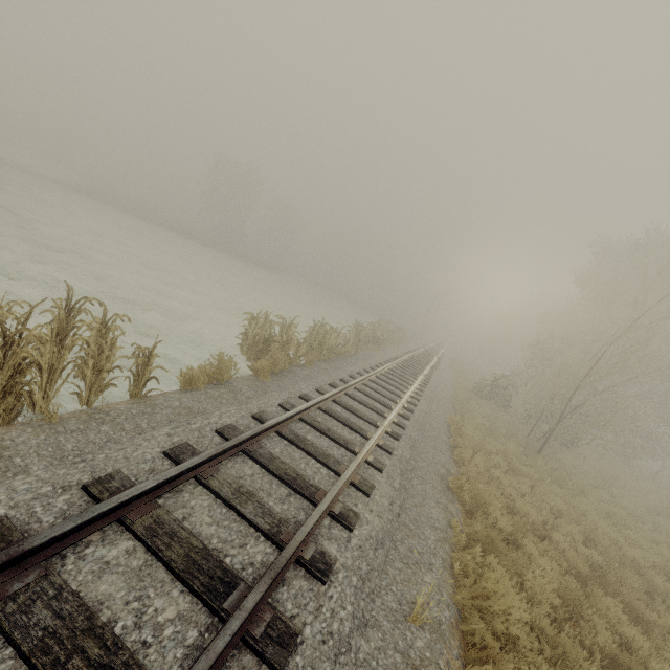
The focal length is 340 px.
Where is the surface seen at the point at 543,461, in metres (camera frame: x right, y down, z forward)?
(8.79, 5.31, 14.10)

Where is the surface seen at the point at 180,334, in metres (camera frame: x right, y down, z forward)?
(-5.08, -0.02, 11.02)

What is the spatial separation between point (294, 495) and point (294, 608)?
1.55 meters

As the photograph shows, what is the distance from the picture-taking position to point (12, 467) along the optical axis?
3.40m

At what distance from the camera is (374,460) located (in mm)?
6613

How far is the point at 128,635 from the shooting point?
8.00ft

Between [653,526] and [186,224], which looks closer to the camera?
[653,526]

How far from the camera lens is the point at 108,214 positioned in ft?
97.7

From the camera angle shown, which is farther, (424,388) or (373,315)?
(373,315)

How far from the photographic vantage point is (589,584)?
6758 mm

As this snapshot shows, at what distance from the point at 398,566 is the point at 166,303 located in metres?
12.6

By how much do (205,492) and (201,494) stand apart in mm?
58

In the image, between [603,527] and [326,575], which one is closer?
[326,575]

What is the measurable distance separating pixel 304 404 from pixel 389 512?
8.85 ft

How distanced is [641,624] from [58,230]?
2402 centimetres

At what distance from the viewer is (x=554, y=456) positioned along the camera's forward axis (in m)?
15.7

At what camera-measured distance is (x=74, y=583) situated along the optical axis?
259cm

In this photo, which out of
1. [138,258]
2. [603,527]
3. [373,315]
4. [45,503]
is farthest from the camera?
[373,315]

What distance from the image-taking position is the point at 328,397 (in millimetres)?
8320

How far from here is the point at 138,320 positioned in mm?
10492

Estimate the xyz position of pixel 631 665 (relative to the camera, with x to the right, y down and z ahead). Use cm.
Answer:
(428, 476, 483)

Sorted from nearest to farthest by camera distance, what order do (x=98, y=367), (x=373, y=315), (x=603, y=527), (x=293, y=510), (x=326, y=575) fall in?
1. (x=326, y=575)
2. (x=293, y=510)
3. (x=98, y=367)
4. (x=603, y=527)
5. (x=373, y=315)
